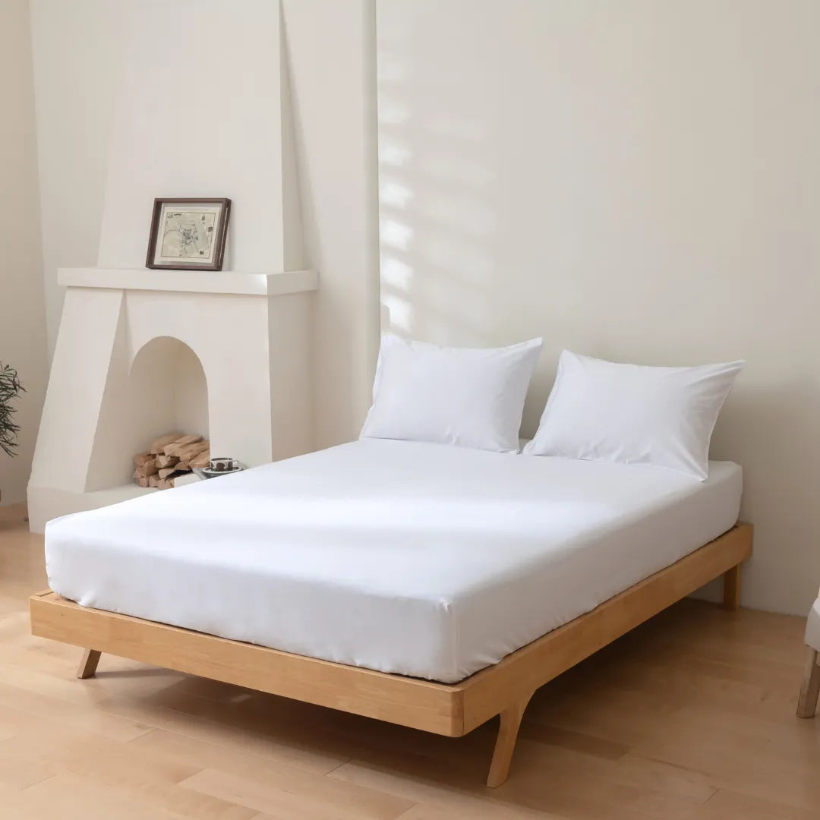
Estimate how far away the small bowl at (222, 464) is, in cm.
524.2
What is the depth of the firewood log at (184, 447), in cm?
577.7
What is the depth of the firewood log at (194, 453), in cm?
572.3
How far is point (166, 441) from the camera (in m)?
5.84
